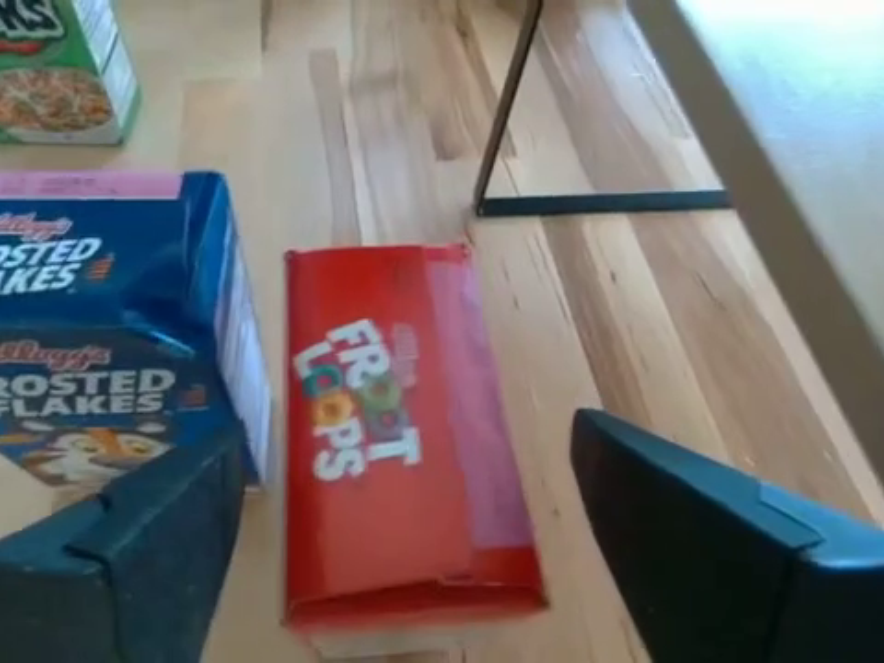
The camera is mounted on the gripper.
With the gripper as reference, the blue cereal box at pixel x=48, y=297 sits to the left.
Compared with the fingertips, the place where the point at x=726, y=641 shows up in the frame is lower.
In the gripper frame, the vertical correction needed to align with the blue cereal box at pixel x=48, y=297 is 22 millimetres up.
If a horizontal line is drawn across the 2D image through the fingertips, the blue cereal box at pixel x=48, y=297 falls above it.
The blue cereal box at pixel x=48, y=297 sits 116 millimetres from the camera.
